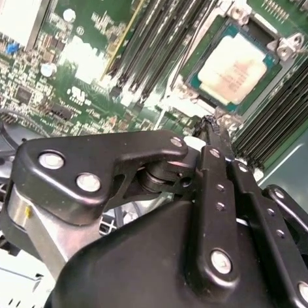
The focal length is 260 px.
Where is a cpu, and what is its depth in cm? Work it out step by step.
Pixel: (235, 68)
Edge pixels: (212, 96), (252, 44)
Size in the image = √((252 − 212)² + (96 − 44)²) = 66 px
Physical size ≈ 4.9 cm
Distance from the camera = focal length × physical size ÷ size in the image = 260 × 4.9 ÷ 66 = 19.3 cm
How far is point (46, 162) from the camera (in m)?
0.070
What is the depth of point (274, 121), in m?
0.229
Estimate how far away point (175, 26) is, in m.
0.189
